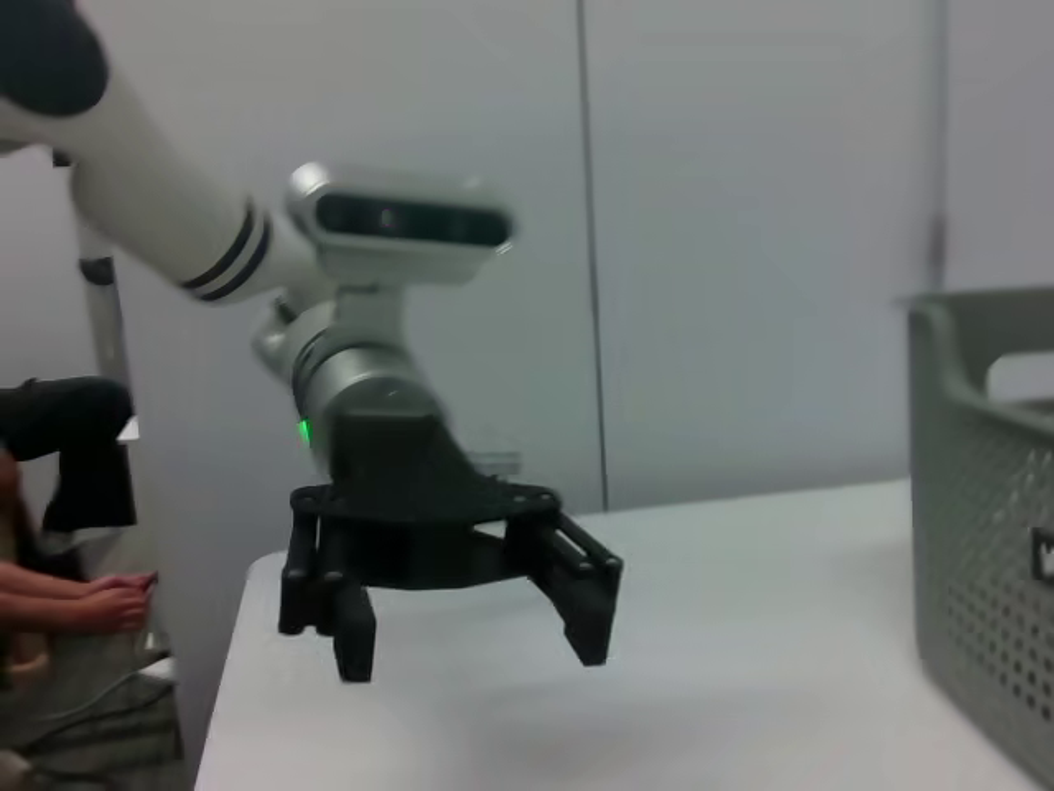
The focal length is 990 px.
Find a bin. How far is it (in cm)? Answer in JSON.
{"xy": [988, 546], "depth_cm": 44.1}
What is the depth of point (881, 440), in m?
0.899
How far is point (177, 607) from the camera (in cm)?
89.4
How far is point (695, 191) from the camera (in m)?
0.855
